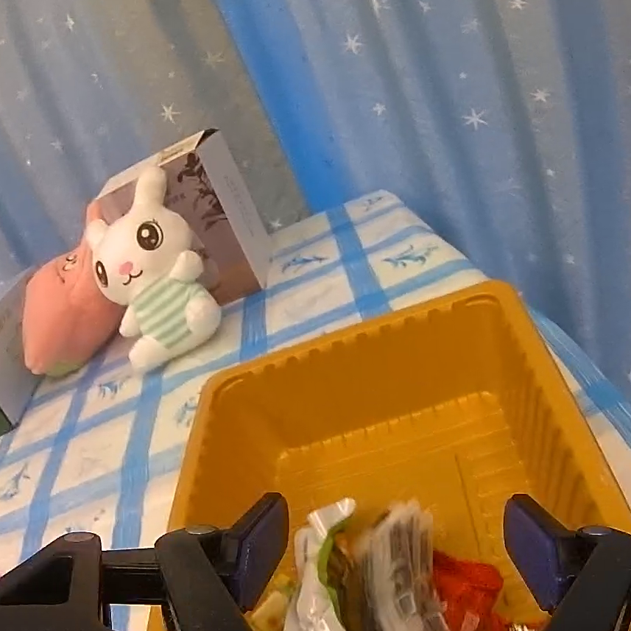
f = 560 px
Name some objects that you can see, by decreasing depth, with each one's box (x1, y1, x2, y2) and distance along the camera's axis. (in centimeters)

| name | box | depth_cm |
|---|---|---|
| pink plush toy | [22, 202, 124, 376] | 58.1 |
| brown cardboard box | [98, 130, 271, 304] | 54.3 |
| white bunny plush toy | [85, 166, 221, 373] | 49.9 |

